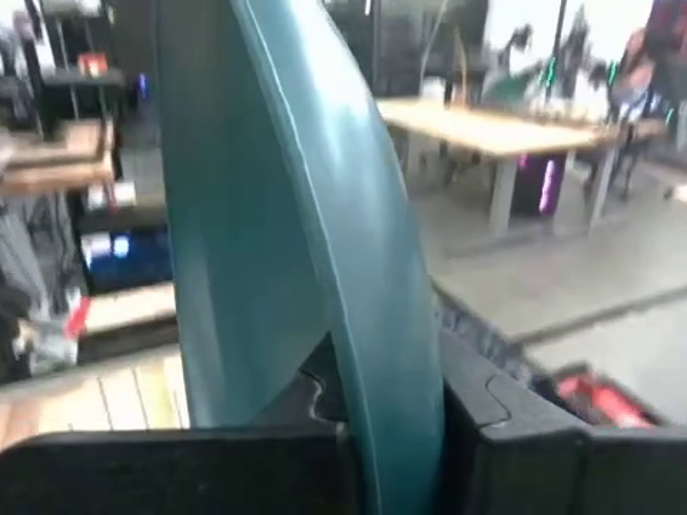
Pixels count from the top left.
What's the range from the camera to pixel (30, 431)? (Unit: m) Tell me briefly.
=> The camera sees pixel (30, 431) at a depth of 0.51 m.
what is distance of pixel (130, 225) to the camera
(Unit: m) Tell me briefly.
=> From the lens, pixel (130, 225) is about 2.09 m away.
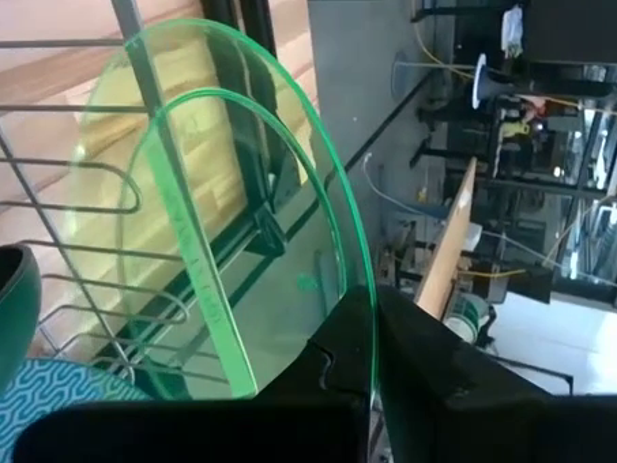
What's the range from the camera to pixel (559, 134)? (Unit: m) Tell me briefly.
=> The camera sees pixel (559, 134) at a depth of 3.54 m.
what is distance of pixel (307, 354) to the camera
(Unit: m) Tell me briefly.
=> From the lens, pixel (307, 354) is about 0.07 m away.
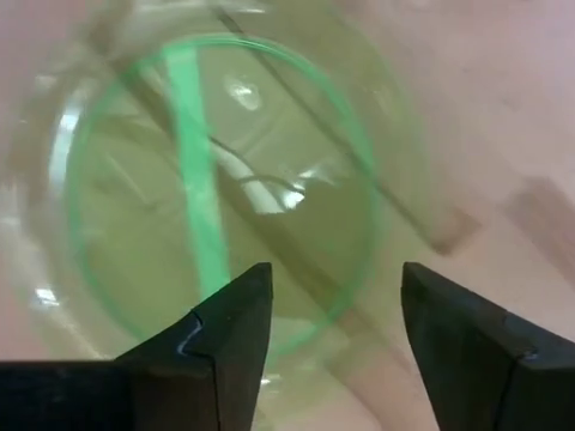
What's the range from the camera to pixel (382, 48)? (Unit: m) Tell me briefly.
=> The camera sees pixel (382, 48) at a depth of 0.13 m.
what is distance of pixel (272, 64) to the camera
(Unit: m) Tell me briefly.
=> From the lens, pixel (272, 64) is about 0.14 m away.
